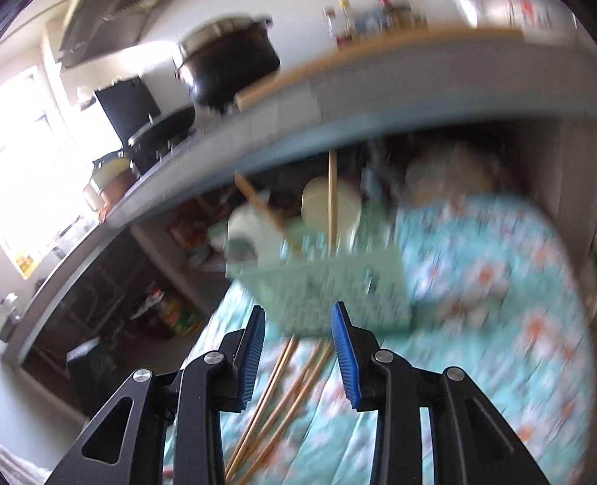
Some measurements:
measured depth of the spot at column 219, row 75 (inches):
18.4
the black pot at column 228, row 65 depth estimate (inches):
17.9
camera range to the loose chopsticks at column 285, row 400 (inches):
9.5
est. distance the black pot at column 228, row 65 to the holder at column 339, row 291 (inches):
22.1
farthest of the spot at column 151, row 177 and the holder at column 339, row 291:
spot at column 151, row 177
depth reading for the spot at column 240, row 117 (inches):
13.5
